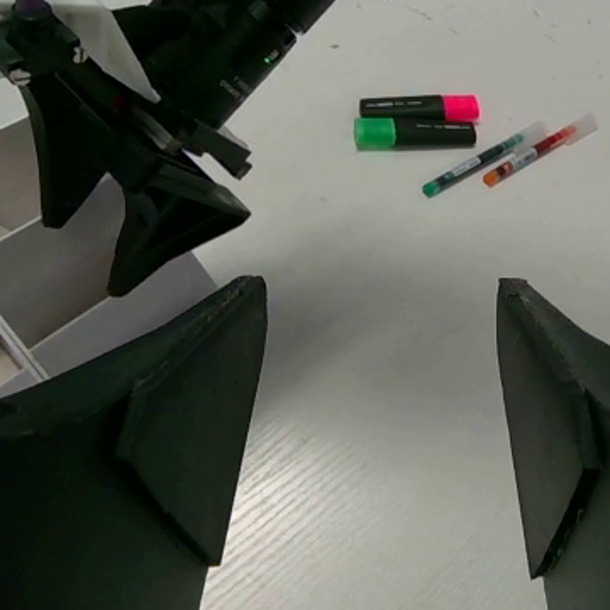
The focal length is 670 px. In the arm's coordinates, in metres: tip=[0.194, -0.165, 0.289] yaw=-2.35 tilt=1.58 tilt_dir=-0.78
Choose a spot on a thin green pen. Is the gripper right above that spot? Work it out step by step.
Thin green pen: pixel (480, 163)
Spot straight below the gripper: (309, 568)
Gap right in the image ≈ 0.114 m
Gap up in the image ≈ 0.313 m
Image right, in the arm's axes = (cos(yaw), sin(yaw)) = (cos(-2.35), sin(-2.35)) = (-0.703, -0.711)
Image up, in the arm's axes = (-sin(yaw), cos(yaw)) = (0.711, -0.703)
Move = gap right * image right + gap up * image up = 0.114 * (-0.703, -0.711) + 0.313 * (0.711, -0.703) = (0.142, -0.301) m
Goal = tip + move = (0.194, -0.165) + (0.142, -0.301) = (0.336, -0.466) m
Distance to move = sqrt(0.142^2 + (-0.301)^2) = 0.333 m
Lined up (within 0.02 m)? 0.333 >= 0.02, so no
